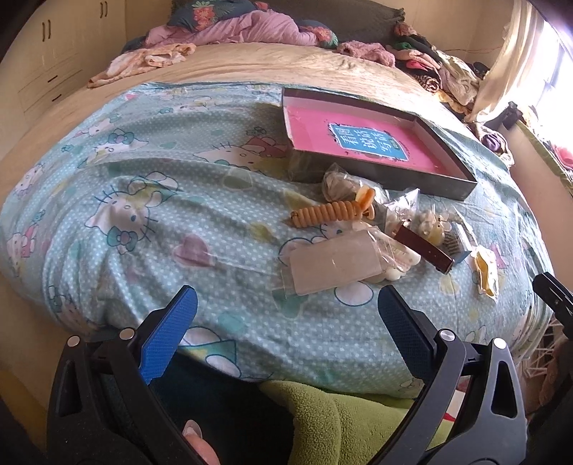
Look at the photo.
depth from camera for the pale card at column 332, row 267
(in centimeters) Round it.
It's roughly 17 centimeters from the lens.
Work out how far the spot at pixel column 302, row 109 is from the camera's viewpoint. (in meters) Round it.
Looks like 0.36 meters.
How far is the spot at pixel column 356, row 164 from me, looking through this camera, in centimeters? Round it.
Roughly 21 centimeters.
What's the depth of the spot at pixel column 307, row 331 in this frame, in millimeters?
155 millimeters.
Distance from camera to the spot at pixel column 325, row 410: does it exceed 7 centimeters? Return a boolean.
true
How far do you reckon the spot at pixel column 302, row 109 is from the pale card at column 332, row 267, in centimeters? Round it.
Straight line: 31 centimeters.
